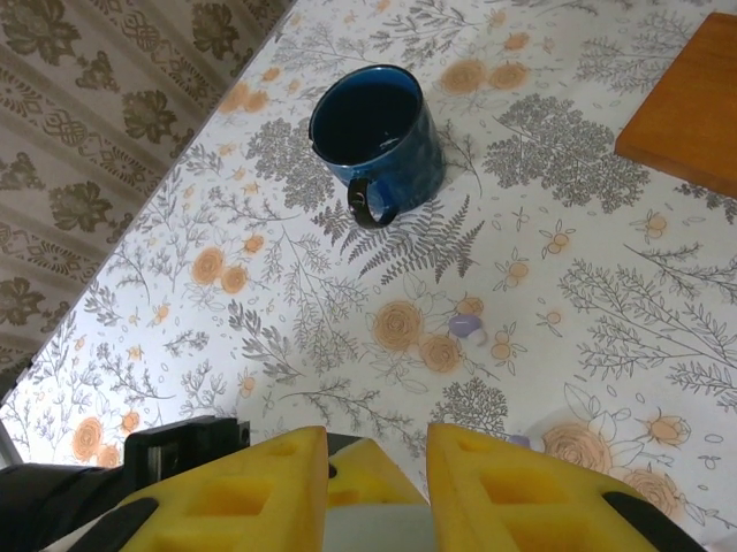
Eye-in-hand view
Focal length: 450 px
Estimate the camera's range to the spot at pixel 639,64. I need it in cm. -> ~34.9 cm
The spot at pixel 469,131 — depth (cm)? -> ~38.8 cm
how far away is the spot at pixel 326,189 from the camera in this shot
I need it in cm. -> ~42.8 cm
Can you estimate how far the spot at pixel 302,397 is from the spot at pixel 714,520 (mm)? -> ~270 mm
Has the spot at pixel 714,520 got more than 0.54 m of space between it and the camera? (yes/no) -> No
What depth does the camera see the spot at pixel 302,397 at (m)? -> ~0.359 m
